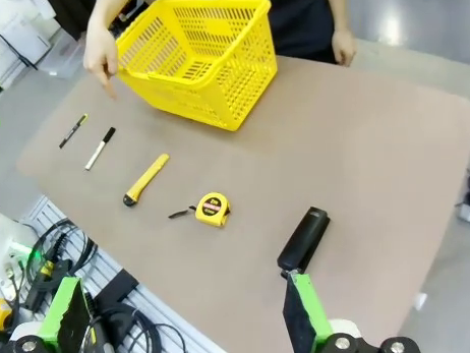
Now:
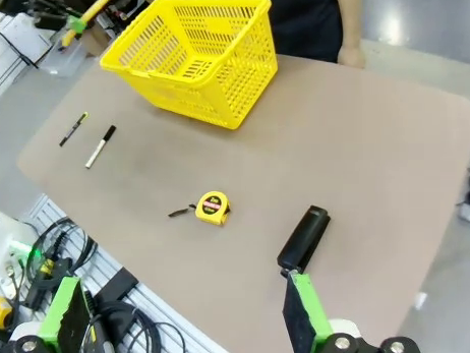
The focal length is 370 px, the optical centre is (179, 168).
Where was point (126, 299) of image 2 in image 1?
[126, 301]
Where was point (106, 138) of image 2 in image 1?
[105, 140]
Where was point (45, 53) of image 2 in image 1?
[44, 54]
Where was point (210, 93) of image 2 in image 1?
[209, 94]
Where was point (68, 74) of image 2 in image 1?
[67, 76]
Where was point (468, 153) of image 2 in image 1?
[467, 153]
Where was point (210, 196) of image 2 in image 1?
[209, 198]
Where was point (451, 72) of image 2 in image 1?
[450, 73]
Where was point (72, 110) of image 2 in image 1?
[72, 111]
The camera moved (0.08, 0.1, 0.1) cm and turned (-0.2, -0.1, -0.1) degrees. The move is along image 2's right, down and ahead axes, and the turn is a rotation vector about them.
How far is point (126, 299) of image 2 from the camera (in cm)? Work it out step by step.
Match in image 1: (126, 301)
Lens distortion: too large to triangulate
Depth ≈ 84.6 cm
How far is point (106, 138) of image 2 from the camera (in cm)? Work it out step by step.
Match in image 1: (105, 140)
Lens distortion: small
Corrected for the turn = (105, 140) rotated by (0.2, 0.1, 0.1) degrees = (106, 139)
Parallax in y = 139 − 138 = 1 px, too small to triangulate
Depth ≈ 97.3 cm
